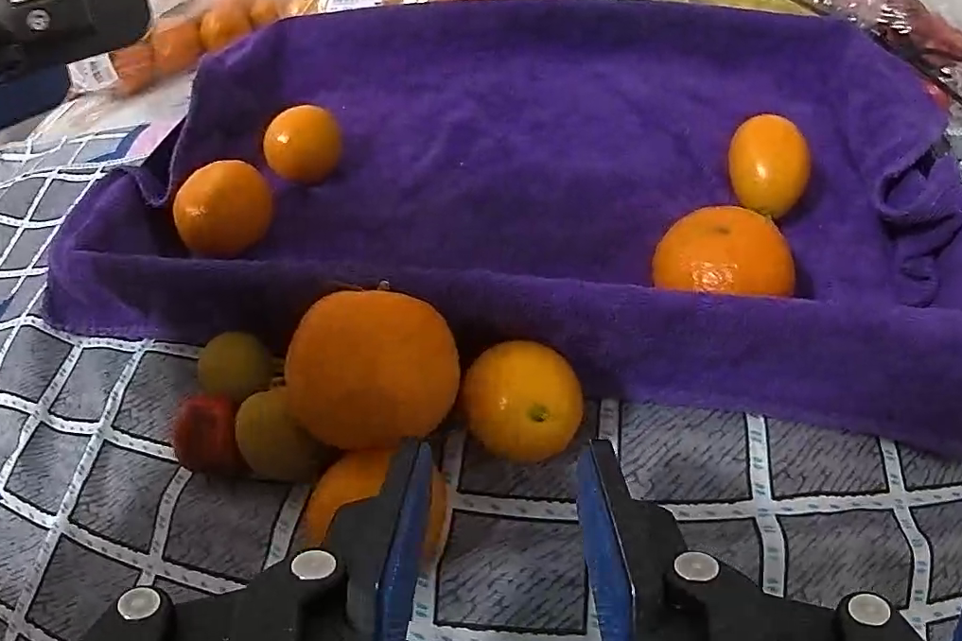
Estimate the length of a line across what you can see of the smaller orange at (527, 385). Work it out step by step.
Physical span: about 3.0 cm
Edges: (503, 459), (541, 345)
Span in pixels = sqrt((541 - 503)^2 + (459 - 345)^2) = 120 px
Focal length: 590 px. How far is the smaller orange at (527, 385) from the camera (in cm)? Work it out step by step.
Distance = focal length * physical span / span in pixels = 590 * 3.0 / 120 = 14.8 cm
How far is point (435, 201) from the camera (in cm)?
22.2
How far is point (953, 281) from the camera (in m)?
0.151
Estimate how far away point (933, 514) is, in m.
0.121
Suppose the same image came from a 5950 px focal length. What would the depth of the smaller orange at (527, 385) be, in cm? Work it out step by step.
Distance = focal length * physical span / span in pixels = 5950 * 3.0 / 120 = 148.8 cm
